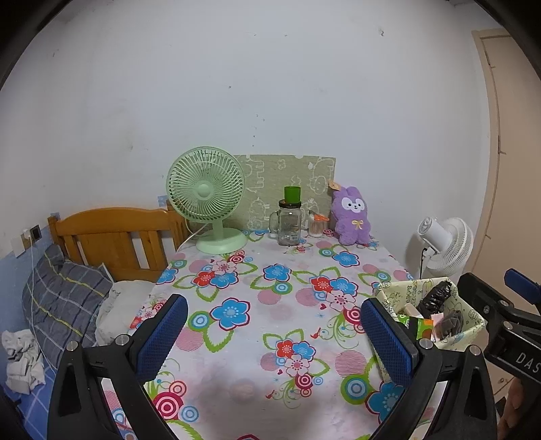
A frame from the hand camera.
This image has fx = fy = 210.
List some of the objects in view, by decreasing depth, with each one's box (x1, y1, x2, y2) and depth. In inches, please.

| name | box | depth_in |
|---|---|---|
| wooden headboard | [48, 201, 188, 282] | 29.1 |
| clear plastic container | [308, 211, 329, 237] | 28.5 |
| purple plush toy | [331, 186, 371, 245] | 27.3 |
| glass mason jar mug | [269, 200, 302, 246] | 26.1 |
| green desk fan | [167, 147, 247, 255] | 19.8 |

